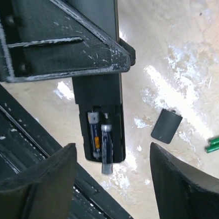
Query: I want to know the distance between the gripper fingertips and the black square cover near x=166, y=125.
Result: 224mm.
